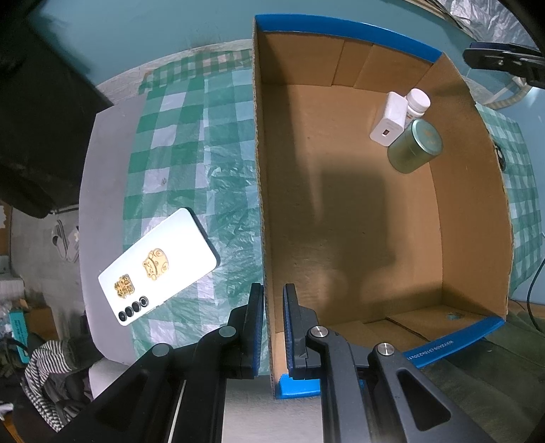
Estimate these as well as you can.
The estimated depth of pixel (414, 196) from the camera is 22.3 centimeters.
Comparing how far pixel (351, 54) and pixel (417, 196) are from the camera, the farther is pixel (417, 196).
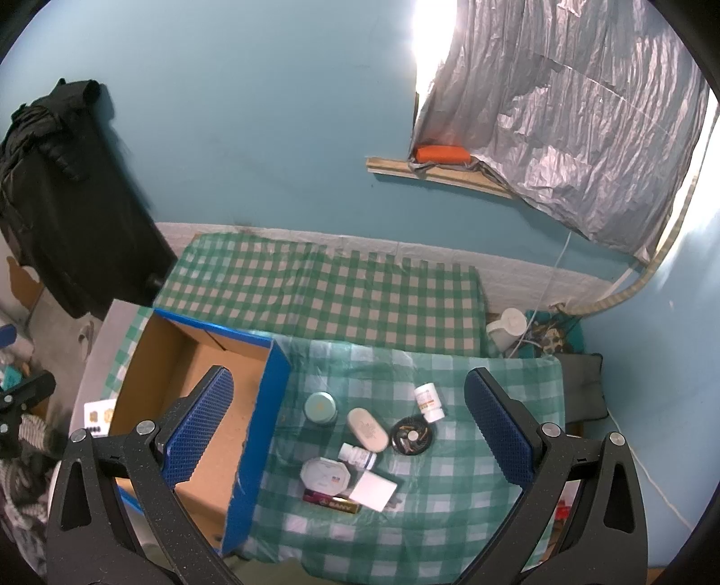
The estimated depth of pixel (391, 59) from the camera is 44.0 centimeters.
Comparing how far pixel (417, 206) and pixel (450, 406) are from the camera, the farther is pixel (417, 206).
